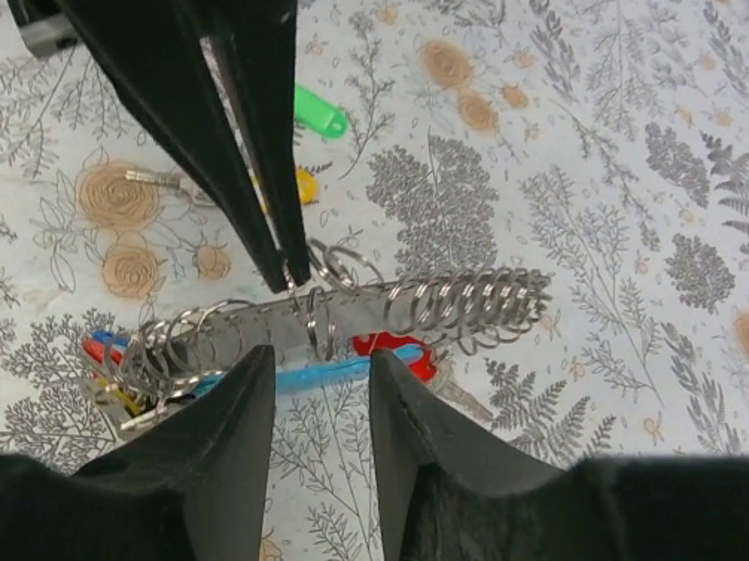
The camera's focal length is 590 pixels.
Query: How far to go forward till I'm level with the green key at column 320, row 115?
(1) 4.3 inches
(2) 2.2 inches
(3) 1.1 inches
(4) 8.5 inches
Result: 4
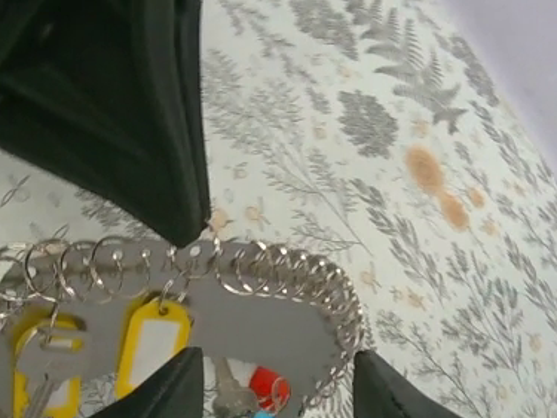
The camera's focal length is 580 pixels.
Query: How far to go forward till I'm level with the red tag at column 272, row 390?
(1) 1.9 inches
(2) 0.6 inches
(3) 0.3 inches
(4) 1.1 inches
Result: 1
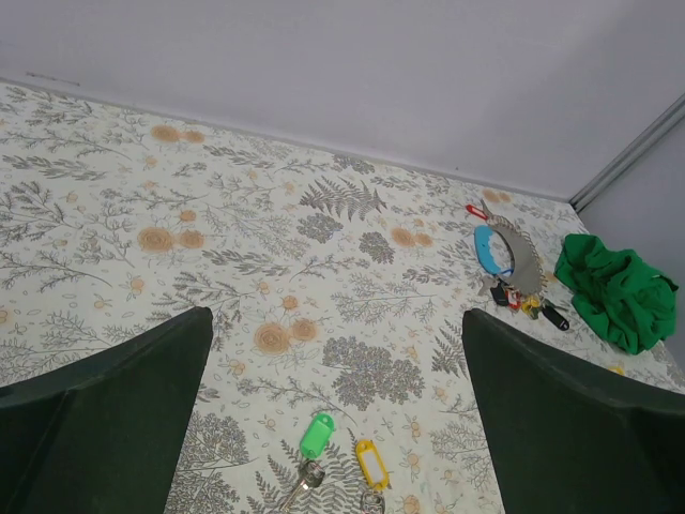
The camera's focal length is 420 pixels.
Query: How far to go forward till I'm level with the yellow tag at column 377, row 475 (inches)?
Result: 0.7 inches
